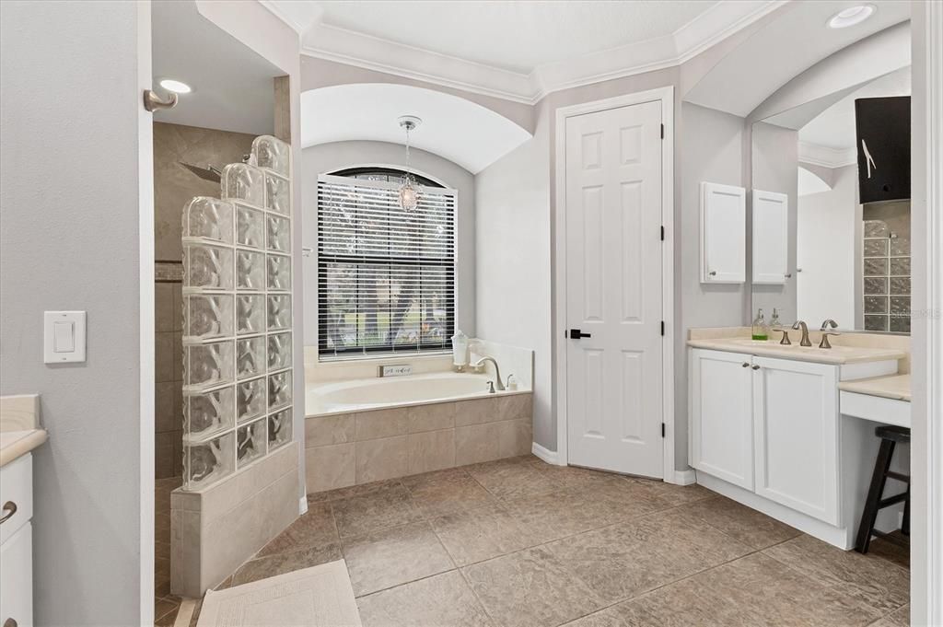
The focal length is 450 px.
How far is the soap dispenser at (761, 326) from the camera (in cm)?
277.1
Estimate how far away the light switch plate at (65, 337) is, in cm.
96.8
